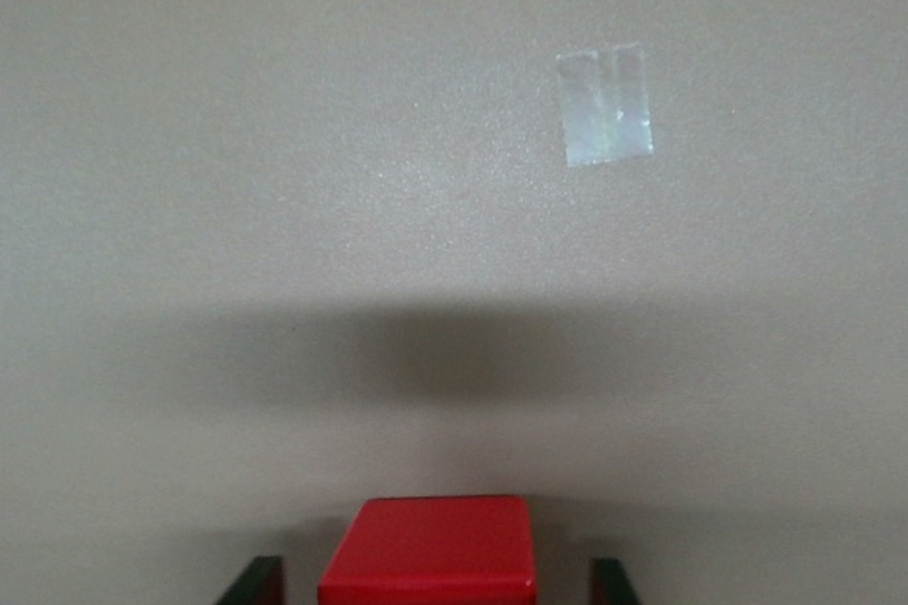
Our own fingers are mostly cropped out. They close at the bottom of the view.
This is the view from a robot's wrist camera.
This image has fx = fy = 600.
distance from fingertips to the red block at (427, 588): 31 mm
